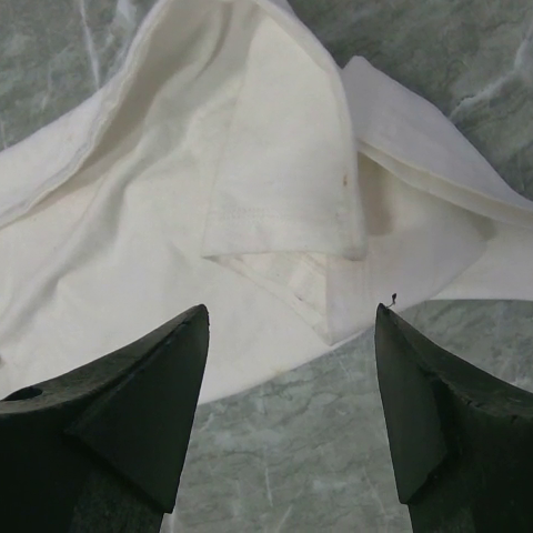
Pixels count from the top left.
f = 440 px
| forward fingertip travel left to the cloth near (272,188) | 0.071 metres |
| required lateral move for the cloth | Left |
